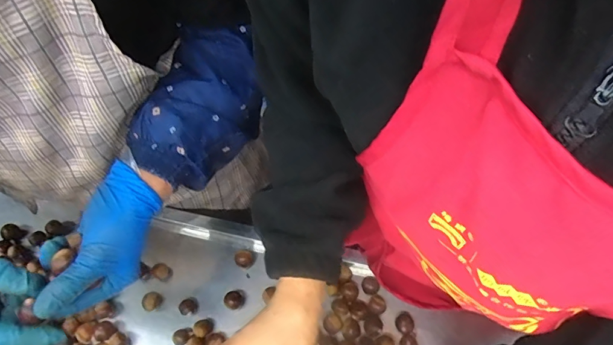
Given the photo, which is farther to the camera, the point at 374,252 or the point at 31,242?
the point at 31,242

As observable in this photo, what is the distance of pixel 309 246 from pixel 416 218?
10.3cm

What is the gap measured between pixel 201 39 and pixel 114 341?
1.234 ft

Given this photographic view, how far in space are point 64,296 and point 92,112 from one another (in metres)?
0.160

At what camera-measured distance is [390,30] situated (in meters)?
0.196

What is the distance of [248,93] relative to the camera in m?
0.438

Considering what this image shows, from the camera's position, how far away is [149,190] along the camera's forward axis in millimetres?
384

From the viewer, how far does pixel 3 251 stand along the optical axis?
572 mm

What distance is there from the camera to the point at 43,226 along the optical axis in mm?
598

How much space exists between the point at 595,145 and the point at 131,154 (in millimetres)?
368

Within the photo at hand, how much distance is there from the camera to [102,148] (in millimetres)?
411

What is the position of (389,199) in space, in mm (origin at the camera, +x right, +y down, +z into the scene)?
(62, 20, 305)

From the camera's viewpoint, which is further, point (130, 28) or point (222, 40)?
point (130, 28)

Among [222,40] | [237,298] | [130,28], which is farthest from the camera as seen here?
[237,298]

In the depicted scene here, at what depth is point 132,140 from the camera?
16.53 inches

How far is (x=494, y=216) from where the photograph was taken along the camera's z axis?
215mm

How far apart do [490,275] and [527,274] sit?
2.2 cm

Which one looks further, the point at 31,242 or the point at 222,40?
the point at 31,242

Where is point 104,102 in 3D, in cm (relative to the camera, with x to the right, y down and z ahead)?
(-18.0, -6.2, 36.5)

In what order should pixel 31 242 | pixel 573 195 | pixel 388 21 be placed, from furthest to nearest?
pixel 31 242
pixel 388 21
pixel 573 195

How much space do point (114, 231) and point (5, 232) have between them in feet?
1.120

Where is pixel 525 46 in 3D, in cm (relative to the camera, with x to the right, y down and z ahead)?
(9.5, -5.5, 17.8)

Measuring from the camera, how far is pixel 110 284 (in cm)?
37.9
